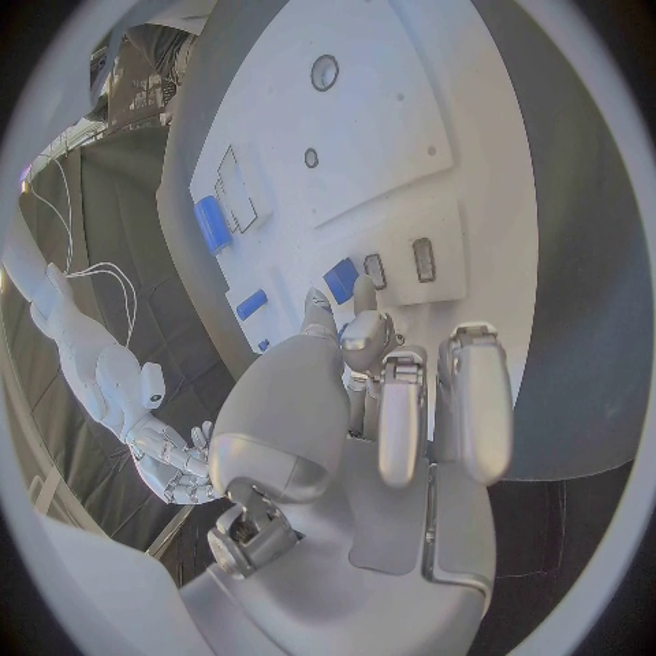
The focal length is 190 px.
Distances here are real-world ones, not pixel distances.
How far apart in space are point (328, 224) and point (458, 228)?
9.7cm

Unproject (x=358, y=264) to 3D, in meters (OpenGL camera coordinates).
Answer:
(0.021, 0.041, -0.139)

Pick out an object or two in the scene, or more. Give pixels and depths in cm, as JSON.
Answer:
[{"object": "blue cylinder", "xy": [213, 224], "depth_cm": 20.1}]

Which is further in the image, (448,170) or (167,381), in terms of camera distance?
(167,381)

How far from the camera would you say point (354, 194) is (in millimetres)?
114

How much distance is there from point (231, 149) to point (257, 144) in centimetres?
2.7

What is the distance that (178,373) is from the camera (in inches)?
32.04

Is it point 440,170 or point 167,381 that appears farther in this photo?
point 167,381

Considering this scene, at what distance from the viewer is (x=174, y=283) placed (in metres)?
0.793

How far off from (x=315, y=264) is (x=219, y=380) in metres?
1.171

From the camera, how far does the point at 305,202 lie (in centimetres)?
13.9

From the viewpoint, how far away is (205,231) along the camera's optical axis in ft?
0.655

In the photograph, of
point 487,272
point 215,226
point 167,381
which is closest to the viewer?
point 487,272

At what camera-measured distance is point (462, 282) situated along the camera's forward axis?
0.101 meters

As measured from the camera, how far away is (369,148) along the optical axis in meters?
0.094

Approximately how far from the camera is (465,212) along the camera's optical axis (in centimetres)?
8.7

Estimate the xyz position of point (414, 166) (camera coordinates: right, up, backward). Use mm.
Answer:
(49, 78, -86)

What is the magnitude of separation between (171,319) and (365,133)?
1.136m
